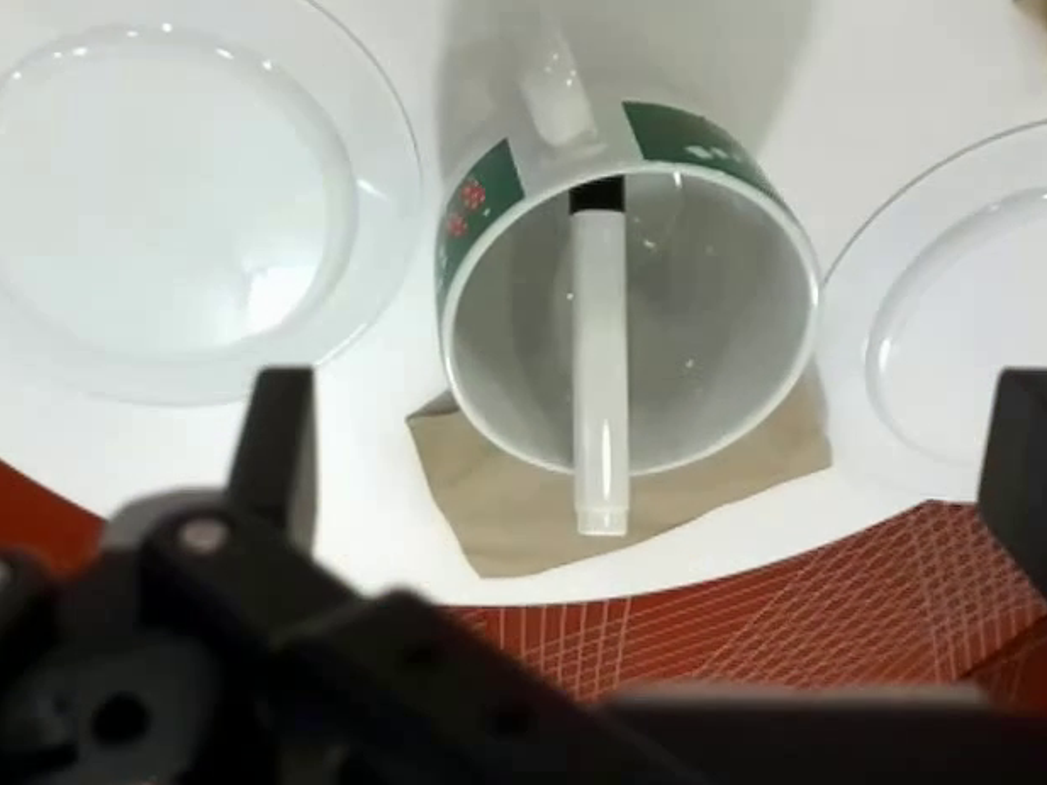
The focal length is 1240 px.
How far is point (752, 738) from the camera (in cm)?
9.2
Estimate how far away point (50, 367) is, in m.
0.475
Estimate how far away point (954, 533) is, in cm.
94.8
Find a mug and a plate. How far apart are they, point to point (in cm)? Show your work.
Mug: at (716, 246), depth ≈ 43.6 cm
Plate: at (158, 156), depth ≈ 43.3 cm
Offset across the image ≈ 19.7 cm
Depth offset = 43.6 - 43.3 = 0.3 cm
Total distance = sqrt(offset across the image^2 + depth offset^2) = sqrt(19.7^2 + 0.3^2) = 19.7 cm
